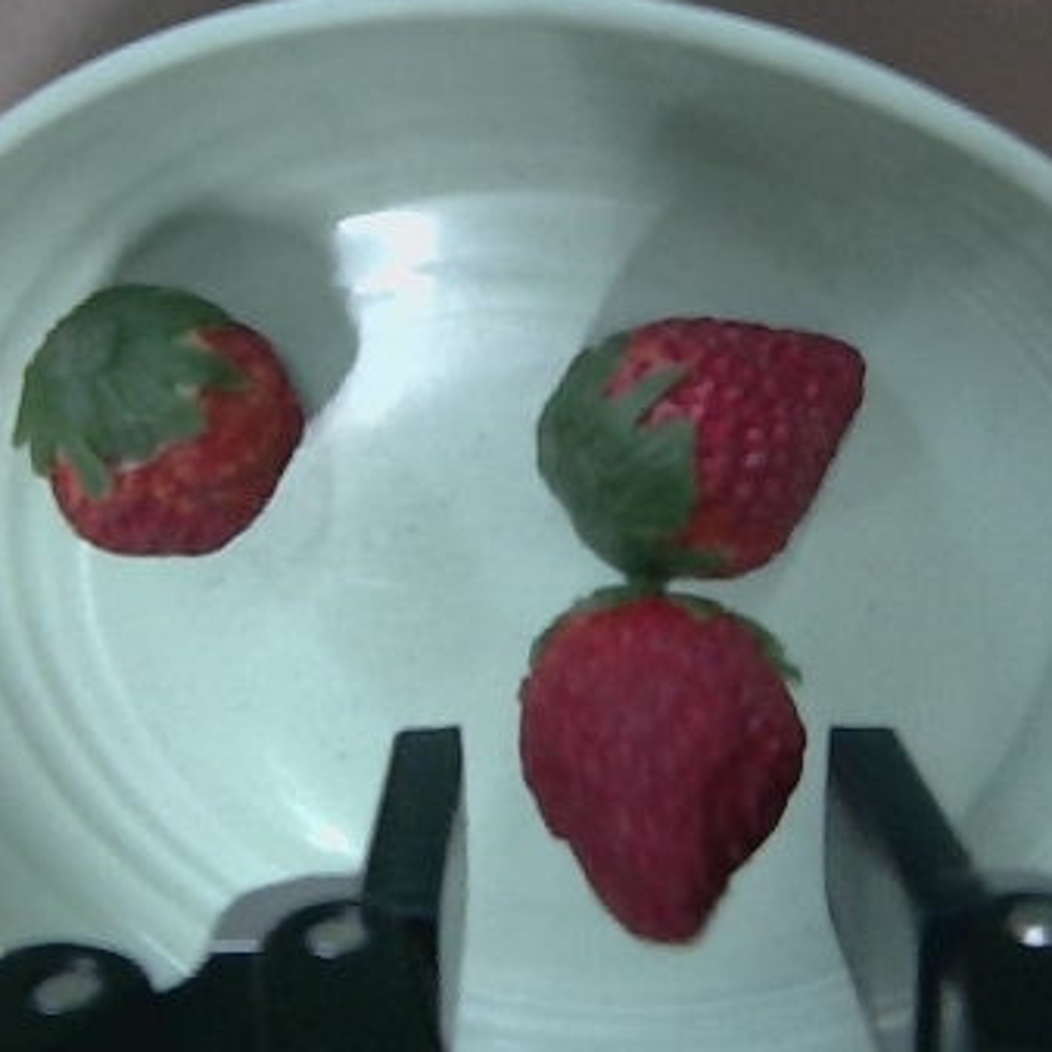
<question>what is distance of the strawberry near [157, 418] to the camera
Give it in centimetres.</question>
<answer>Its depth is about 16.1 cm.</answer>
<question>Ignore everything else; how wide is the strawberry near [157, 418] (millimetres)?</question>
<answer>Around 31 mm across.</answer>
